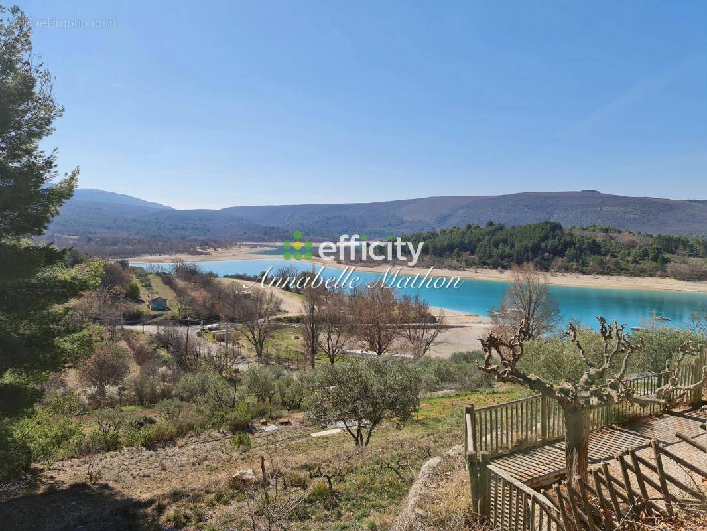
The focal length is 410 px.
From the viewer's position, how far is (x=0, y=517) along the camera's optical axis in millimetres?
8070

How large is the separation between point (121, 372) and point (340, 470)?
20589 mm

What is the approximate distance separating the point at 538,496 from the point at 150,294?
2268 inches

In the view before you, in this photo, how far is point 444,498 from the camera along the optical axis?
228 inches

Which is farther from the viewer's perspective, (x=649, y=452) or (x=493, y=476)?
(x=649, y=452)

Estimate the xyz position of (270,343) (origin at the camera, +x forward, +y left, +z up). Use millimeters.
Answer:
(38625, 7832, -7391)

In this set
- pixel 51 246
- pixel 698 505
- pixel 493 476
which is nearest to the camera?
pixel 698 505

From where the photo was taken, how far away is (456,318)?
1984 inches

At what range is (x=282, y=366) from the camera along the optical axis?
102ft

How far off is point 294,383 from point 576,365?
12.9 metres

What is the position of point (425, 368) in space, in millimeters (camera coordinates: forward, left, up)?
(25141, -4443, -6326)

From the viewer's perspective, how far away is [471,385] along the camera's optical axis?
74.2ft

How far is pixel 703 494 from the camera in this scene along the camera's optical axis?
4199 millimetres

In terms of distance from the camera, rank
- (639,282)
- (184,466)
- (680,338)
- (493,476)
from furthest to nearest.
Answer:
(639,282) → (680,338) → (184,466) → (493,476)

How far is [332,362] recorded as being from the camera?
27.2 meters

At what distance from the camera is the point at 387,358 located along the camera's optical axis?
14758 millimetres

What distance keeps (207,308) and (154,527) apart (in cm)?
4405

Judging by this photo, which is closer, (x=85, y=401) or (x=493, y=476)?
(x=493, y=476)

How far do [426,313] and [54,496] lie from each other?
34.1m

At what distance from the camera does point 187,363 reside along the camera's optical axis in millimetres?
29016

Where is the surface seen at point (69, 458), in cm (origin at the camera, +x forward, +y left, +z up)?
(1260, 877, -596)

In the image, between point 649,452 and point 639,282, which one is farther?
point 639,282

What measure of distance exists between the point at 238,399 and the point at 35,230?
12.1 m
